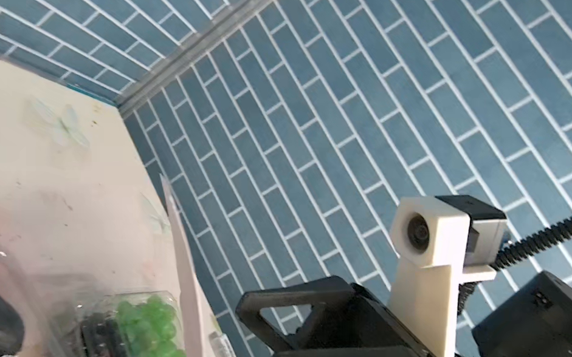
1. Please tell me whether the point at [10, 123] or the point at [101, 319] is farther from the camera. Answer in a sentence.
Comparing how far the point at [10, 123] and the point at [101, 319] are from the camera, the farther is the point at [10, 123].
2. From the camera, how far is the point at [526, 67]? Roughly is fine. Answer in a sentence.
Along the camera's viewing axis, the point at [526, 67] is 688 millimetres out.
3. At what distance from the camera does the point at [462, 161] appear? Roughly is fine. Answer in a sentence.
The range from the camera to the point at [462, 161] is 704 millimetres.
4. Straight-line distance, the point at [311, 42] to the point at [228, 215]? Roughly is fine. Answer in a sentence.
The segment joining the point at [311, 42] and the point at [228, 215] has a length of 335 millimetres.
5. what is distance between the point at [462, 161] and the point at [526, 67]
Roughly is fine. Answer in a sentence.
The distance from the point at [462, 161] to the point at [526, 67] is 153 millimetres.
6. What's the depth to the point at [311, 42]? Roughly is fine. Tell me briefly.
The point at [311, 42] is at a depth of 757 millimetres.
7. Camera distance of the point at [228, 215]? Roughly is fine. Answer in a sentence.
The point at [228, 215] has a depth from the camera of 788 millimetres.
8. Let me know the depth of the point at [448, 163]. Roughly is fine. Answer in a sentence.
Measured from the camera, the point at [448, 163] is 707 millimetres away.
